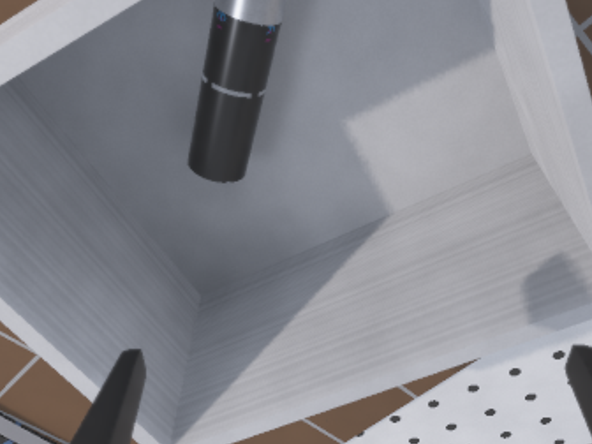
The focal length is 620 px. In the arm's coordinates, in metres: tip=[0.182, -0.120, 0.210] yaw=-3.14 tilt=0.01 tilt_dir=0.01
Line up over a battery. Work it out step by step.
Battery: pixel (236, 62)
Going straight down, the gripper lands at: (335, 109)
Gap right in the image ~ -0.031 m
Gap up in the image ~ 0.024 m
Image right, in the arm's axes = (cos(yaw), sin(yaw)) = (cos(-3.14), sin(-3.14)) = (-1.000, -0.002)
Image up, in the arm's axes = (-sin(yaw), cos(yaw)) = (0.002, -1.000)
Move = gap right * image right + gap up * image up = -0.031 * (-1.000, -0.002) + 0.024 * (0.002, -1.000) = (0.031, -0.024) m
Target = tip + move = (0.182, -0.120) + (0.031, -0.024) = (0.213, -0.144) m
Length of the move = sqrt(0.031**2 + (-0.024)**2) = 0.039 m
Lined up to begin with (within 0.02 m)? 0.039 >= 0.02, so no
